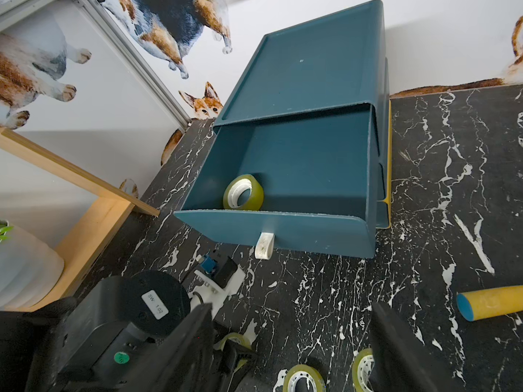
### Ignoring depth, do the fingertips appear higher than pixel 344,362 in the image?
Yep.

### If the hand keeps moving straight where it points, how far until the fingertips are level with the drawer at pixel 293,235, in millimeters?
107 millimeters.

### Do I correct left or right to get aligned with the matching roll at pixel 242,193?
Left.

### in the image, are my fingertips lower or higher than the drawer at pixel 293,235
Lower.

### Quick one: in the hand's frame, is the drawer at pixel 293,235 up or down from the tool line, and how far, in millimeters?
Down 51 millimeters.

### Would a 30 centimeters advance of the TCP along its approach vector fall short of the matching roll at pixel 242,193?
Nope.

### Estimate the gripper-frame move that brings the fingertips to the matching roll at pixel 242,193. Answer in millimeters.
Left 64 millimeters, down 69 millimeters, forward 204 millimeters.

